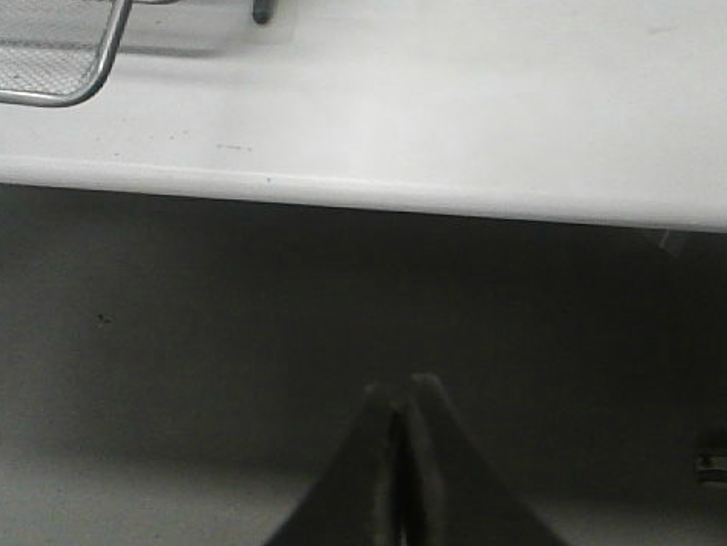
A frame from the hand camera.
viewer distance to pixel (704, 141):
418 millimeters.
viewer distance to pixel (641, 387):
1097 millimeters.
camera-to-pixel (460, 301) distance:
1172 millimeters.
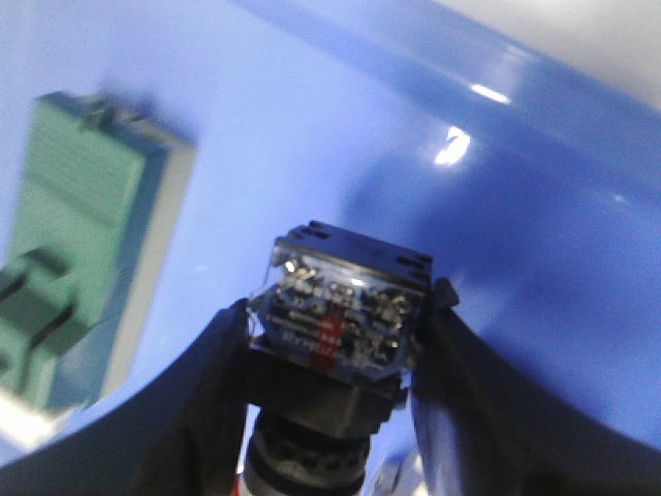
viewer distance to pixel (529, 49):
139 millimeters.
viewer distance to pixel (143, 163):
159 millimeters.
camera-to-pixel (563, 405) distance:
77 millimeters.
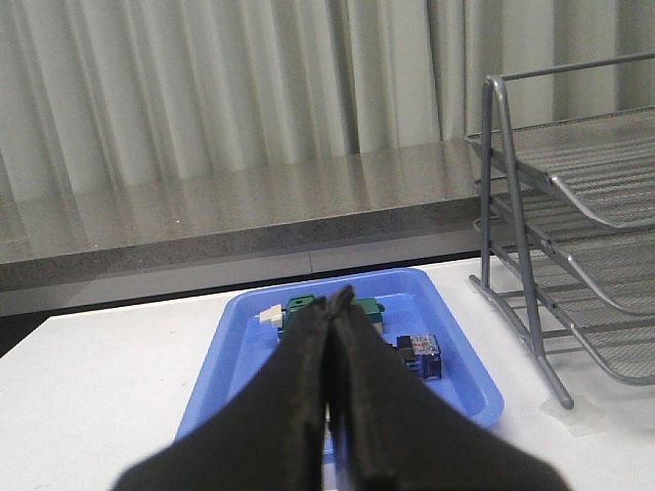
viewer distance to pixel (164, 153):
1365 millimeters.
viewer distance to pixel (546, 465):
62 millimeters.
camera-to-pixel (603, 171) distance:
504 millimeters.
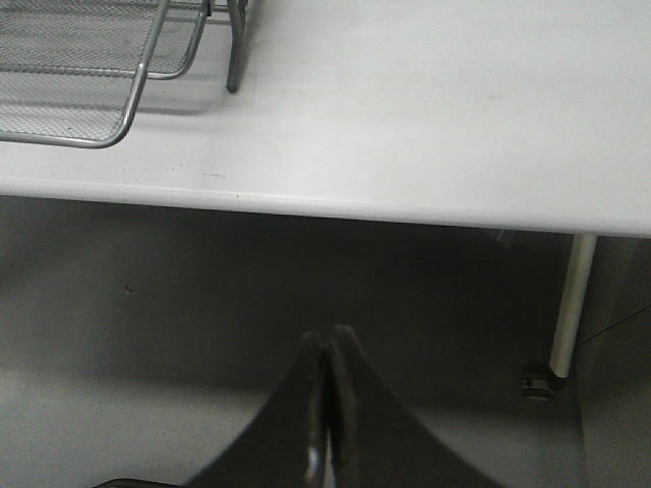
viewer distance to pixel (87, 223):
1264 millimeters.
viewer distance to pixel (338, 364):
93 millimeters.
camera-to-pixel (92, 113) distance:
467 millimeters.
